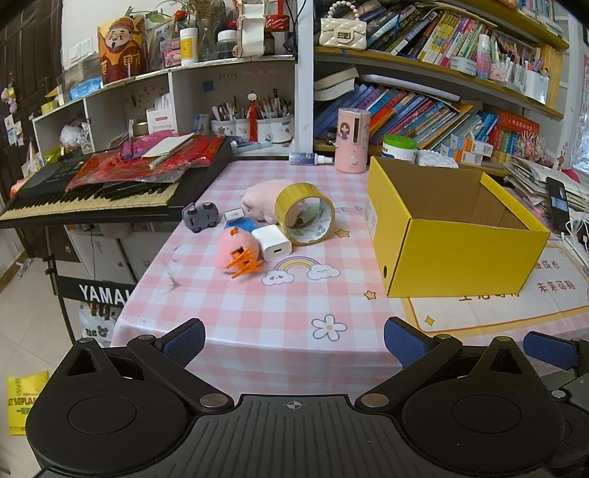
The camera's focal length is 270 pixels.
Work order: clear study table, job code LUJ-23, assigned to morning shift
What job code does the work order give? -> LUJ-23
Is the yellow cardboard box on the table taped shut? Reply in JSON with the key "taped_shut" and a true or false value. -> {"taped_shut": false}
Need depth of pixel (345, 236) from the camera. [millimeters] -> 455 mm
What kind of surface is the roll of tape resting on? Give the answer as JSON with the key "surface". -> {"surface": "table with a checked cloth"}
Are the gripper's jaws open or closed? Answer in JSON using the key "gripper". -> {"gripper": "open"}
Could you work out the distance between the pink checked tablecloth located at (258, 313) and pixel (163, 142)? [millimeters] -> 652 mm
